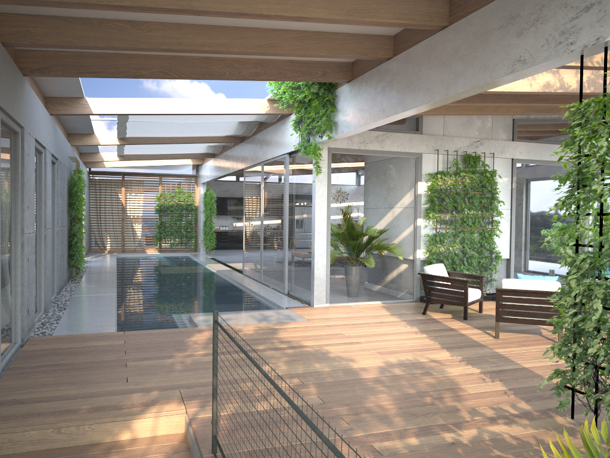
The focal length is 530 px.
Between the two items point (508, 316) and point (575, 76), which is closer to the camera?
point (508, 316)

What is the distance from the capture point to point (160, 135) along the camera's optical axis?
40.6 ft

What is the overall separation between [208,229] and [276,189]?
9014mm

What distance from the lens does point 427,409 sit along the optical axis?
13.6ft

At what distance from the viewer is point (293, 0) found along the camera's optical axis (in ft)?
15.4

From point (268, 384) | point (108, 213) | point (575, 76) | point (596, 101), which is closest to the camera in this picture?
point (596, 101)

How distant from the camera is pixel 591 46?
12.0ft

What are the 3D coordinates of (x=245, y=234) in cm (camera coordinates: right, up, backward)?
(-153, -14, -1353)

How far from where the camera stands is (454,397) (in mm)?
4448

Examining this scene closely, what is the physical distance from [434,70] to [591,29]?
193cm

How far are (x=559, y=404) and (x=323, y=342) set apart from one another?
8.93ft

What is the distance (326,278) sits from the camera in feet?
29.0

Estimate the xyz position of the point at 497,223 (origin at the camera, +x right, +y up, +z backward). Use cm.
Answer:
(359, 11, -983)

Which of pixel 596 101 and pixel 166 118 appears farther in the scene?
pixel 166 118

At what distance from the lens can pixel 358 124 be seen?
23.5 ft

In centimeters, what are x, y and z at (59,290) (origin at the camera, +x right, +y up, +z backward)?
(-455, -114, -978)

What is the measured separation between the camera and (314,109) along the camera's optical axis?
8.32m

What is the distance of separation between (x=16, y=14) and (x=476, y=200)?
763 centimetres

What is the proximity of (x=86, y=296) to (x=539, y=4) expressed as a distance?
338 inches

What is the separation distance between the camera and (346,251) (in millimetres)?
9003

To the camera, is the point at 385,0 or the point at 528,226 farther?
the point at 528,226

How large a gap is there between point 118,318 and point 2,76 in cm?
424

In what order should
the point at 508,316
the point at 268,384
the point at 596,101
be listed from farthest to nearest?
1. the point at 508,316
2. the point at 268,384
3. the point at 596,101
